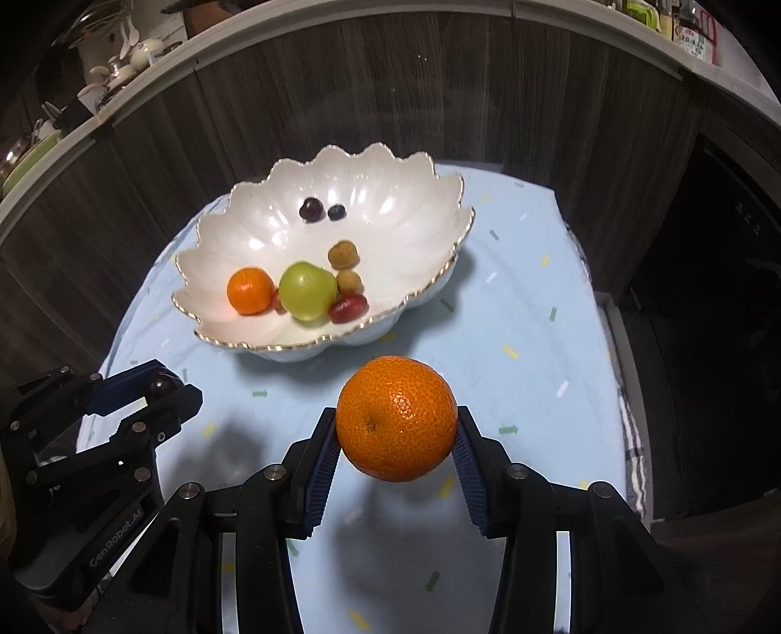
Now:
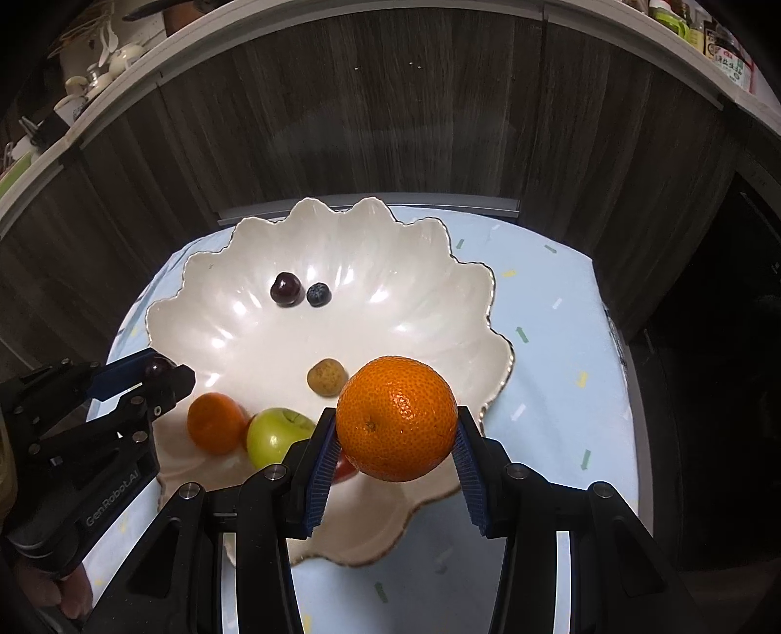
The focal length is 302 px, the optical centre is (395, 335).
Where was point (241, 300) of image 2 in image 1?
[275, 218]
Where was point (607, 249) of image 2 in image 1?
[587, 207]
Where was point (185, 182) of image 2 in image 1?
[212, 152]
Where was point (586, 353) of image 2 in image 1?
[548, 248]
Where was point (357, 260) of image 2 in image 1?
[367, 187]
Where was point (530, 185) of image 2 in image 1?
[511, 149]
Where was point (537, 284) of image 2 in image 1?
[507, 205]
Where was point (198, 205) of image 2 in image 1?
[223, 170]
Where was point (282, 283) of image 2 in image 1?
[308, 205]
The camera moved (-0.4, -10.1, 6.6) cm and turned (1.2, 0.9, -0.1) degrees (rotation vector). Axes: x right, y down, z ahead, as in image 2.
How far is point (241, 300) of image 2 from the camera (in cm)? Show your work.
Match in image 1: (275, 218)
Lens distortion: too large to triangulate
Depth by eye ≈ 26.3 cm
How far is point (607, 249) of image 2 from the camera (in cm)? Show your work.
Match in image 1: (587, 207)
Lens distortion: too large to triangulate
Depth by eye ≈ 47.0 cm
